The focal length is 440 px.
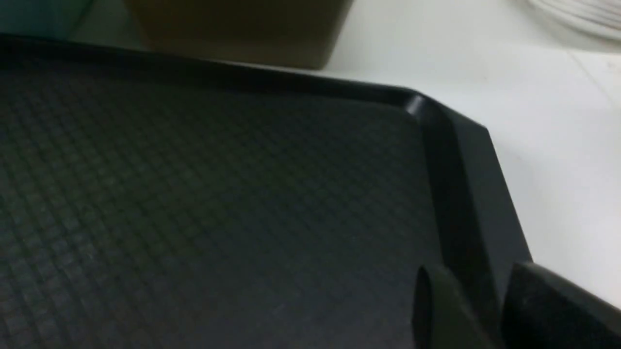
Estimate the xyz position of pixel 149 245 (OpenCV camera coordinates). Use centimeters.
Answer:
(-9.3, 3.4, 24.0)

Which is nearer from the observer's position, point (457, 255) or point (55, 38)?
point (457, 255)

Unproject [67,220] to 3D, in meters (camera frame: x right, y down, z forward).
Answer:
(-0.139, 0.021, 0.243)

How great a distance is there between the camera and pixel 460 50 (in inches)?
18.48

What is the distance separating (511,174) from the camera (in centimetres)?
33.4

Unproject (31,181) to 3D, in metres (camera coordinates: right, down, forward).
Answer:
(-0.170, -0.001, 0.261)

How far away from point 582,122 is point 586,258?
165 mm

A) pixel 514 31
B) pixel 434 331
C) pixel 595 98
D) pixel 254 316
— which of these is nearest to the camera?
pixel 434 331

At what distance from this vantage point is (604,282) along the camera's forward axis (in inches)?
10.69

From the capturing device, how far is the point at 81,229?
0.24m

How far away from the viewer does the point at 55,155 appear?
278 millimetres

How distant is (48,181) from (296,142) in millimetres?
157

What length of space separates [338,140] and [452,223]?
102 millimetres

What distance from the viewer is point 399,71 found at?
423 mm

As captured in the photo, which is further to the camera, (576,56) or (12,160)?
(576,56)

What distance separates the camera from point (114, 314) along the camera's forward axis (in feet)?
0.69

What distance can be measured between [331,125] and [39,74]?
8.91 inches

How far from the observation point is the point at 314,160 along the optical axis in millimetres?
305

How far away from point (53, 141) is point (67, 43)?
4.59 inches

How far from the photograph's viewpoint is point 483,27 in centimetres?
51.7

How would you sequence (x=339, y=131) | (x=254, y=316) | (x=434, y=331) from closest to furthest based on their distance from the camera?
1. (x=434, y=331)
2. (x=254, y=316)
3. (x=339, y=131)

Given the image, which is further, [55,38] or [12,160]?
[55,38]

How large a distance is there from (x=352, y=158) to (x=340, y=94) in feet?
0.26
